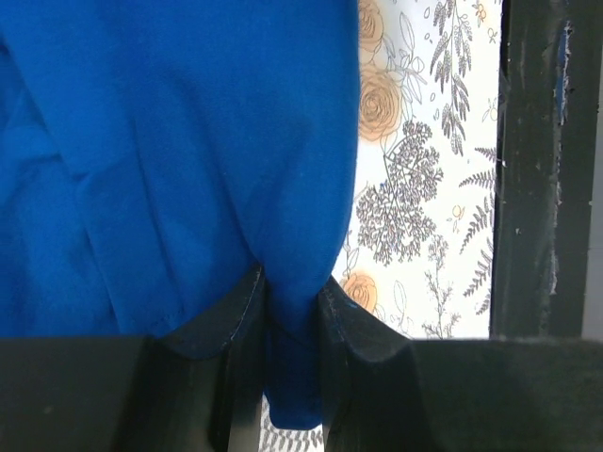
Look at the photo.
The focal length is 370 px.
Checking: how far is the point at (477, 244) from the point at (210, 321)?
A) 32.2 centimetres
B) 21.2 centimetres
B) 21.2 centimetres
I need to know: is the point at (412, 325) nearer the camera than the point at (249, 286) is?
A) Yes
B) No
B) No
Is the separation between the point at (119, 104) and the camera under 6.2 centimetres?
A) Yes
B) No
B) No
